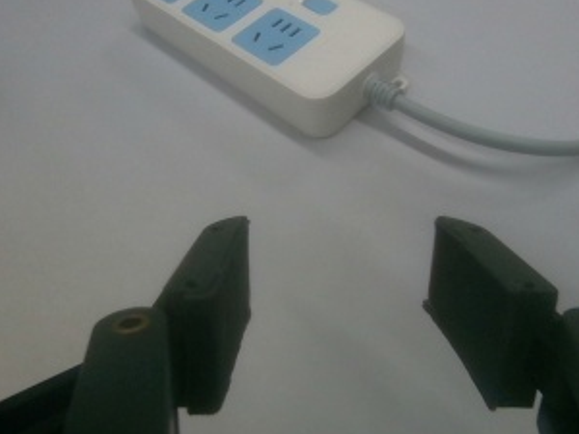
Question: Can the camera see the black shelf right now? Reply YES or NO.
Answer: NO

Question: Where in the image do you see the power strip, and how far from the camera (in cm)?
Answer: (x=282, y=47), 20.9 centimeters

